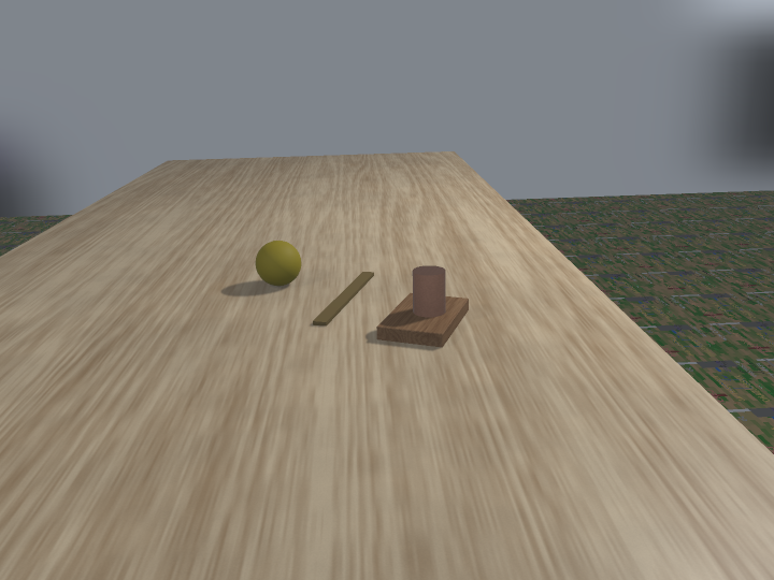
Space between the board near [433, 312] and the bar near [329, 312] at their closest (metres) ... 0.045
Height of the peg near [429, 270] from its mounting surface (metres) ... 0.032
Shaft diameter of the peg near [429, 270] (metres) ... 0.024
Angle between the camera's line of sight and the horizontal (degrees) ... 19
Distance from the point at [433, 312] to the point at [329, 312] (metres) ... 0.086
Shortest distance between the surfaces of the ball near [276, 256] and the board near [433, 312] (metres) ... 0.107
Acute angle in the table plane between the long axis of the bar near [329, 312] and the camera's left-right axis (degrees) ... 75
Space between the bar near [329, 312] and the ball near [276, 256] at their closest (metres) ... 0.046
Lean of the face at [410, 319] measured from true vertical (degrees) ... 89
